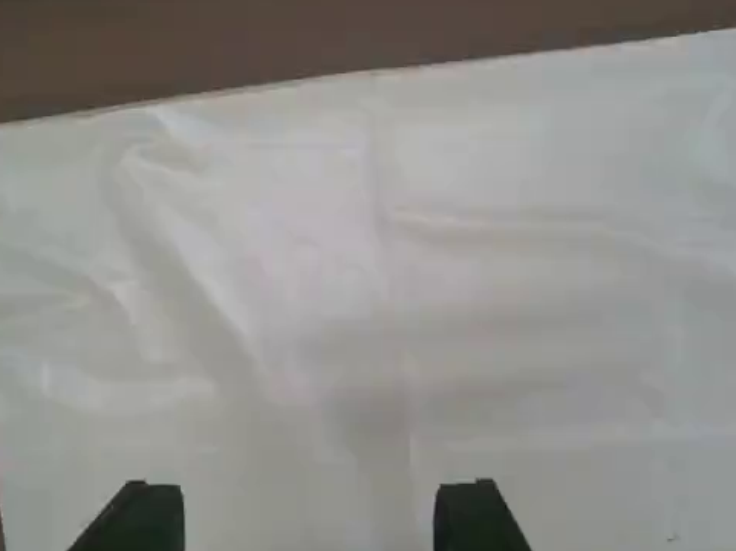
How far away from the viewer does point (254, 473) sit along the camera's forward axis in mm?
600

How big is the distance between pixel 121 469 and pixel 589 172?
55.8cm

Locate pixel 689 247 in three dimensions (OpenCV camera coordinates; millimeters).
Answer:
(304, -26, 568)

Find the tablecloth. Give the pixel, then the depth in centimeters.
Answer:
(392, 317), 58.5 centimeters

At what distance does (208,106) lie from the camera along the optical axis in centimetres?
58.5

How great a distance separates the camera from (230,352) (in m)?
0.595

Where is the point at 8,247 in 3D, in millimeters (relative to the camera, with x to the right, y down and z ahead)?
(-374, -29, 604)

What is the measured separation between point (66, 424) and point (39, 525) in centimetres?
12.1

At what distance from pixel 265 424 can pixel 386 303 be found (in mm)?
175

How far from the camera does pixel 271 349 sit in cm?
59.2

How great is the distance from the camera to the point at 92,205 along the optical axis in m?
0.596

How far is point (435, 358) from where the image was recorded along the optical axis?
583 millimetres

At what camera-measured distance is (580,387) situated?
58.1 centimetres

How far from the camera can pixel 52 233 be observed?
60.0 cm

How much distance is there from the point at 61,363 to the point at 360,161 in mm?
375
